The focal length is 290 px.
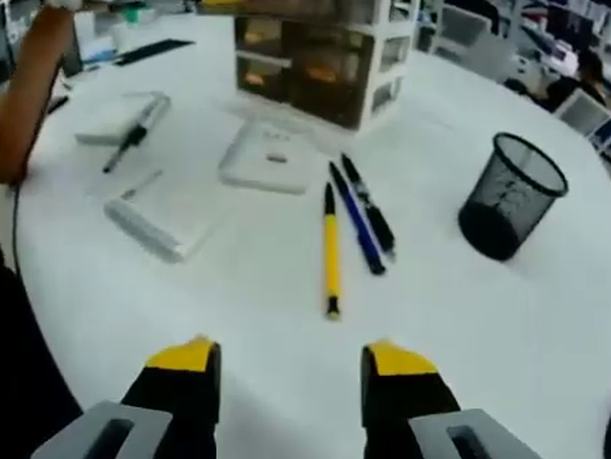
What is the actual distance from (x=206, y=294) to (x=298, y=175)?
15.2 cm

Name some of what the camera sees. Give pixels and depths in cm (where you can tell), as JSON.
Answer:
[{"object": "yellow pen", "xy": [331, 256], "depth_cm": 22.6}, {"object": "black pen", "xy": [366, 207], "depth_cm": 26.6}, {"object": "black mesh cup", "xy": [512, 195]}, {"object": "spiral notebook", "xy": [270, 157], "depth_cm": 29.9}]

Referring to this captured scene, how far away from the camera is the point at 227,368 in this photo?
16.8 cm

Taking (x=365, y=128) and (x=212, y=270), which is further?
(x=365, y=128)

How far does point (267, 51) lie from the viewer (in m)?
0.344

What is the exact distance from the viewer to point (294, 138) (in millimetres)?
336

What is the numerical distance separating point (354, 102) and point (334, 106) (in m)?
0.030

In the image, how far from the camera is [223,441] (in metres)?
0.135

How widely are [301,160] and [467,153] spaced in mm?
258

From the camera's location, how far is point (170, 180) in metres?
0.278

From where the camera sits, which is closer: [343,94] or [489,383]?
[489,383]

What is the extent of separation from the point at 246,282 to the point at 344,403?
11.3 cm

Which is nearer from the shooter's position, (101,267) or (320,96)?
(101,267)

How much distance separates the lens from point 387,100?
0.396 metres

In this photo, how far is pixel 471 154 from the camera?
1.216 feet

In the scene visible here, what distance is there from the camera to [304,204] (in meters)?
0.271

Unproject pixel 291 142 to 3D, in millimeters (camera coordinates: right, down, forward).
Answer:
(-16, -101, 326)

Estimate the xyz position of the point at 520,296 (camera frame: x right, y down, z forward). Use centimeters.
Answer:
(20.7, 6.7, 21.6)
